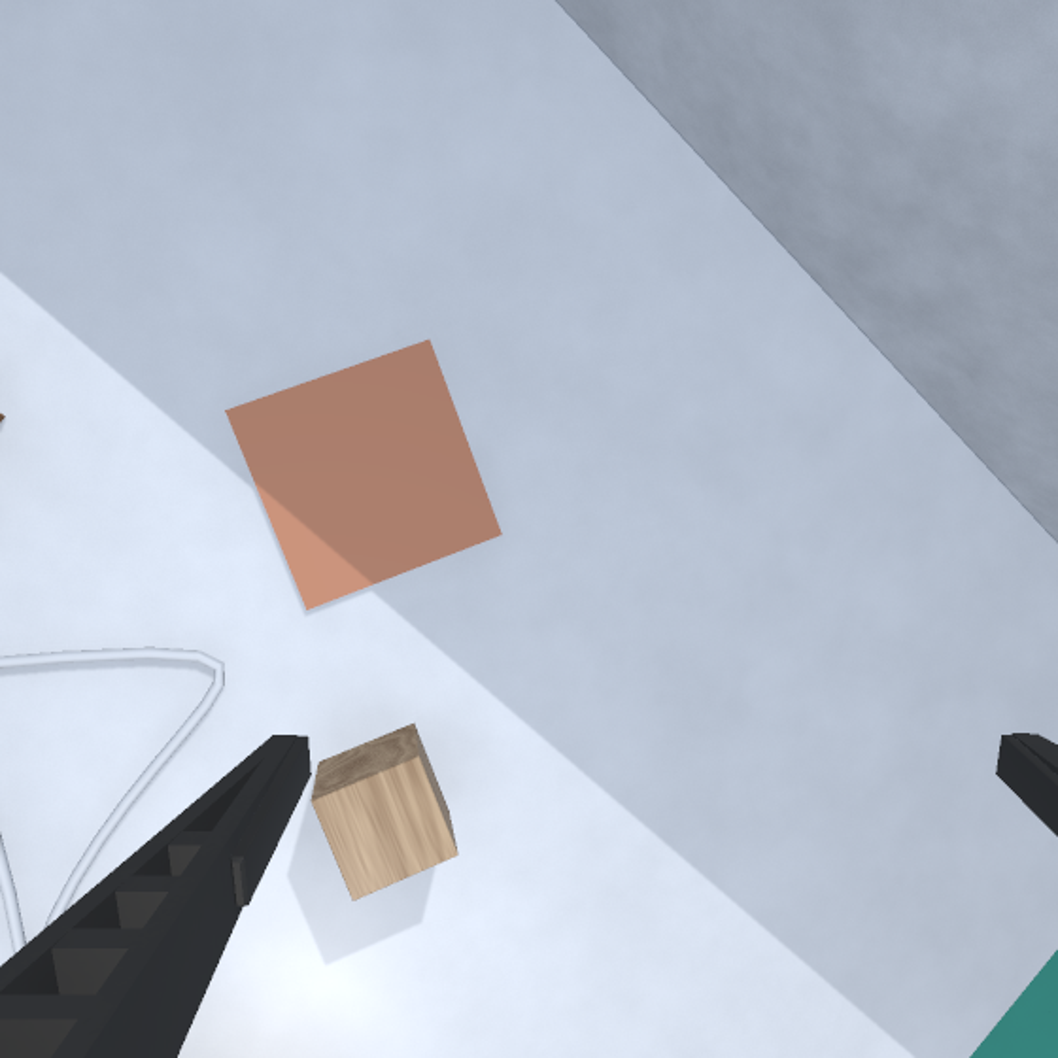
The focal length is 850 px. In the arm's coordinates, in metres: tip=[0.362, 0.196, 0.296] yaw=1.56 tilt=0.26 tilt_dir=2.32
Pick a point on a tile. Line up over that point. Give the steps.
Tile: at (365, 473)
Where the gripper would land: (468, 559)
Error right in the picture ≈ -0.045 m
Error up in the picture ≈ 0.040 m
Picture right, in the arm's axes = (cos(yaw), sin(yaw)) = (cos(1.56), sin(1.56)) = (0.011, 1.000)
Picture up, in the arm's axes = (-sin(yaw), cos(yaw)) = (-1.000, 0.011)
Move = error right · picture right + error up · picture up = -0.045 · (0.011, 1.000) + 0.040 · (-1.000, 0.011) = (-0.040, -0.045) m
New position = tip + move = (0.362, 0.196) + (-0.040, -0.045) = (0.322, 0.151) m
Length of the move = √((-0.040)² + (-0.045)²) = 0.060 m
Lined up to begin with (within 0.02 m)? 0.060 ≥ 0.02, so no
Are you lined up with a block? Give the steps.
Block: at (382, 811)
Where the gripper would land: (468, 559)
Error right in the picture ≈ -0.041 m
Error up in the picture ≈ -0.096 m
Picture right, in the arm's axes = (cos(yaw), sin(yaw)) = (cos(1.56), sin(1.56)) = (0.011, 1.000)
Picture up, in the arm's axes = (-sin(yaw), cos(yaw)) = (-1.000, 0.011)
Move = error right · picture right + error up · picture up = -0.041 · (0.011, 1.000) + (-0.096) · (-1.000, 0.011) = (0.096, -0.042) m
New position = tip + move = (0.362, 0.196) + (0.096, -0.042) = (0.458, 0.154) m
Length of the move = √(0.096² + (-0.042)²) = 0.105 m
Lined up (within 0.02 m)? 0.105 ≥ 0.02, so no
